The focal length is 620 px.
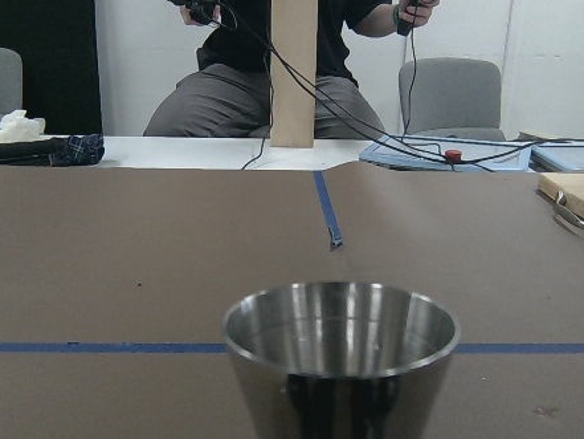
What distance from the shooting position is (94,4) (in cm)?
232.4

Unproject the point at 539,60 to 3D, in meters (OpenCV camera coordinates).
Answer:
(1.039, -0.667, 2.584)

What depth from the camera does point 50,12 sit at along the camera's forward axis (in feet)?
7.560

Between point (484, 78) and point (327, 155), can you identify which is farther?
point (484, 78)

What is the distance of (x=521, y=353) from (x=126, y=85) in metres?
2.368

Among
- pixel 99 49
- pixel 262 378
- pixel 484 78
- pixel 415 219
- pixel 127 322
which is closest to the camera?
pixel 262 378

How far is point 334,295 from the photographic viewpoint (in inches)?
8.98

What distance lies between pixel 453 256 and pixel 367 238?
0.075m

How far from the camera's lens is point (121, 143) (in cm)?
132.4

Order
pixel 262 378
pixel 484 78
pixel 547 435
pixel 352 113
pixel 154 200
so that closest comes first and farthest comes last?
pixel 262 378
pixel 547 435
pixel 154 200
pixel 352 113
pixel 484 78

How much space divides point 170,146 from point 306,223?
2.718 ft

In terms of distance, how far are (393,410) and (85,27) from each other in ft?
8.014

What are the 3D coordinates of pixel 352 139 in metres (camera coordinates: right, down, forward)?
(0.140, -0.182, 1.411)

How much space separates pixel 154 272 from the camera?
0.447 m

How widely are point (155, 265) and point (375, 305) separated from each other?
0.879 feet

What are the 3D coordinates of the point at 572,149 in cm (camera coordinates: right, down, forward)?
(55.7, -14.0, 122.4)

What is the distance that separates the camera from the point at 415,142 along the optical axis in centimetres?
124.5

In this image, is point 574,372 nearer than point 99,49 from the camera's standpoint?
Yes

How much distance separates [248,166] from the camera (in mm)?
1167

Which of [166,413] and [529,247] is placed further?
[529,247]

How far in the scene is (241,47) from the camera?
163.4 centimetres

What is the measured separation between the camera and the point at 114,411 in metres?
0.293

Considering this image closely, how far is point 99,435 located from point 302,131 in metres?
1.080
